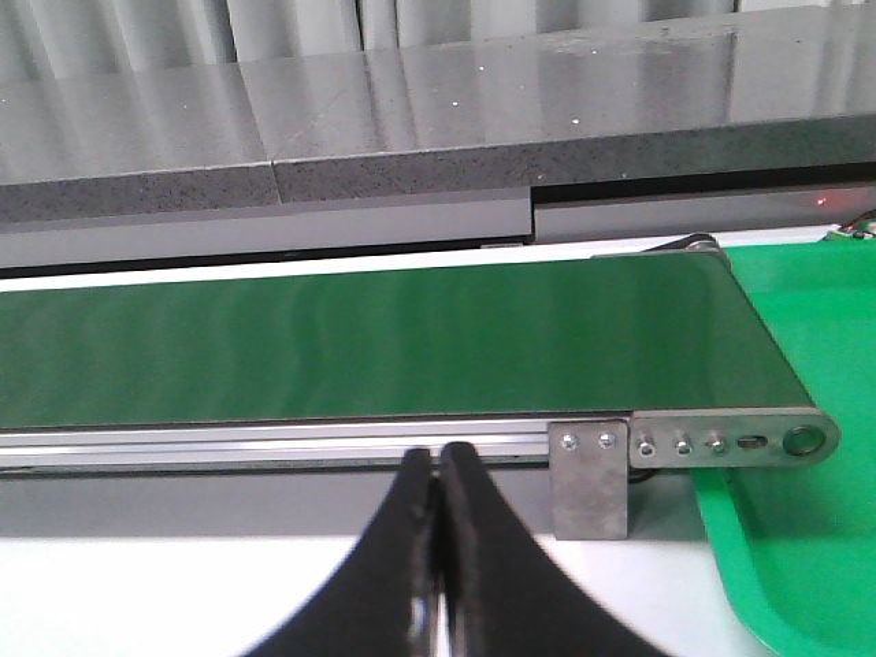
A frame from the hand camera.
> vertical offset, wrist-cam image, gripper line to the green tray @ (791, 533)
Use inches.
5.0 inches down
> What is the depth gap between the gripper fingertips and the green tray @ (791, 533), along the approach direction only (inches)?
Roughly 6.0 inches
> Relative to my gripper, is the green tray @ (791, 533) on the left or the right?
Right
